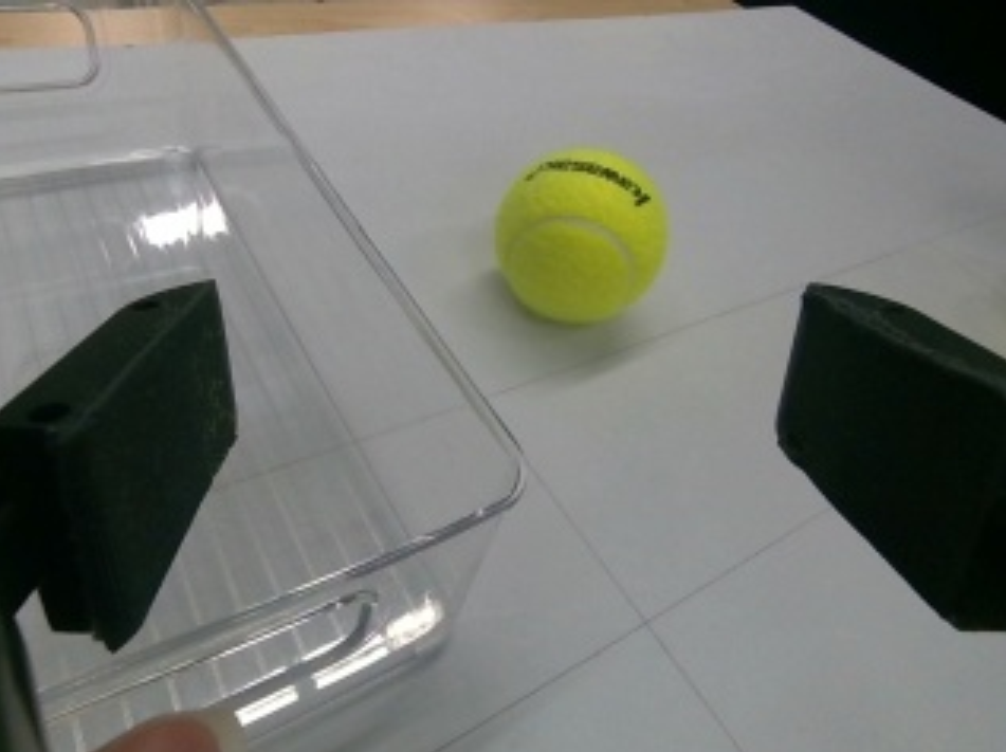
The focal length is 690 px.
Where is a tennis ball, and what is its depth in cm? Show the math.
Location: (582, 223)
Opposite edges: (582, 150), (582, 322)
Size in pixels = 322 - 150 = 172 px
Real size: about 6.2 cm
Distance from the camera = focal length * real size / size in pixels = 690 * 6.2 / 172 = 24.9 cm
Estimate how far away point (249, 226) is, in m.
0.28
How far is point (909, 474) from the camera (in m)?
0.08
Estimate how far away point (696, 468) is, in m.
0.24
